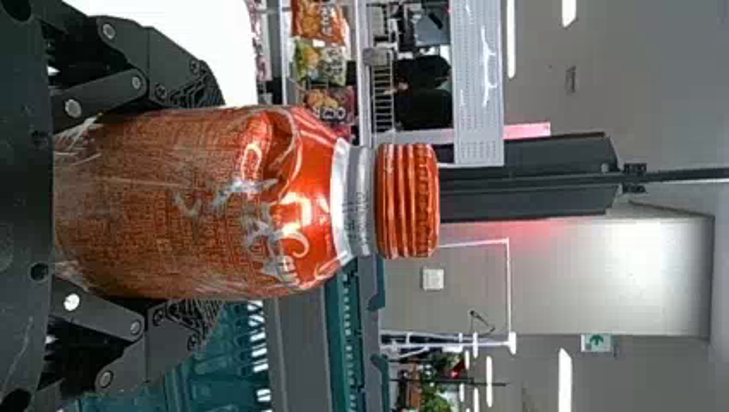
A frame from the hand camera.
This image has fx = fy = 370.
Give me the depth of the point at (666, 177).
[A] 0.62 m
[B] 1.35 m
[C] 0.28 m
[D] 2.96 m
[B]
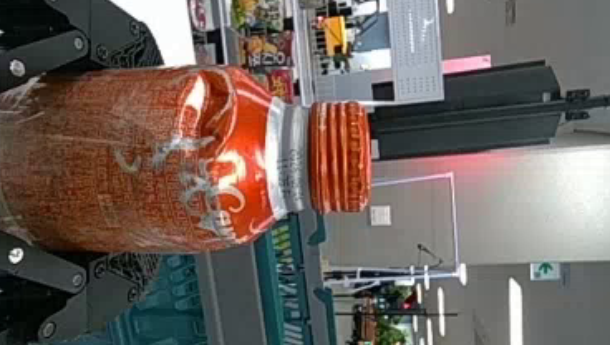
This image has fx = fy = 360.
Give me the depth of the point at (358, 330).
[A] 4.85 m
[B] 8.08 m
[B]
